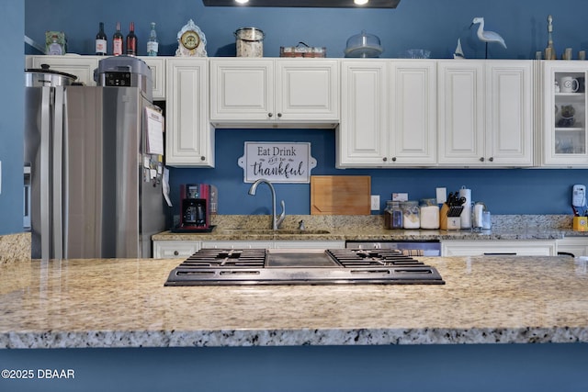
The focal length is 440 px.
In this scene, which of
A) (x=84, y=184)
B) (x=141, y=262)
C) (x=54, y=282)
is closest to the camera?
(x=54, y=282)

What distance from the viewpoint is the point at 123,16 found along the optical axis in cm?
354

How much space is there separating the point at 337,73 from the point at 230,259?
2188 millimetres

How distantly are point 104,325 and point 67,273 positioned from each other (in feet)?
2.04

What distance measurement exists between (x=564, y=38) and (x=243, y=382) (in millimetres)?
4017

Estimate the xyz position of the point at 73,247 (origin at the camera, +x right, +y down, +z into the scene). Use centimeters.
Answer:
(-130, 30, 258)

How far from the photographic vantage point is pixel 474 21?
344 centimetres

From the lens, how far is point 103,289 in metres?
1.03

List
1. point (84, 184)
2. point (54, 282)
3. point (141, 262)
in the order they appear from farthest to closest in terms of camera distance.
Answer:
point (84, 184)
point (141, 262)
point (54, 282)

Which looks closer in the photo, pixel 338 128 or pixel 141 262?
pixel 141 262

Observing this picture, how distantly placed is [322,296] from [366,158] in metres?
2.36

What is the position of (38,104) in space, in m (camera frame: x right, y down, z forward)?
(-1.53, -0.55, 2.60)

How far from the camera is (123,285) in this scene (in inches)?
42.7

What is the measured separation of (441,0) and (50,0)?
3183mm

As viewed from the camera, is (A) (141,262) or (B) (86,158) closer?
(A) (141,262)

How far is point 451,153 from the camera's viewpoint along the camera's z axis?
3.22 meters

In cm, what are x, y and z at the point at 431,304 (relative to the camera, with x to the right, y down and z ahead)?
(28, 22, 88)

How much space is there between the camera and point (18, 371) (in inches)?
33.1

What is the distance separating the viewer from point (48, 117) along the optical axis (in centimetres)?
260

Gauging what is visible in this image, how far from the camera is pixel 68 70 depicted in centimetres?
312

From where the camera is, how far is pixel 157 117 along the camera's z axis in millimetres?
2945

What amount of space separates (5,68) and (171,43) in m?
2.17

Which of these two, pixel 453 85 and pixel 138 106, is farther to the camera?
pixel 453 85
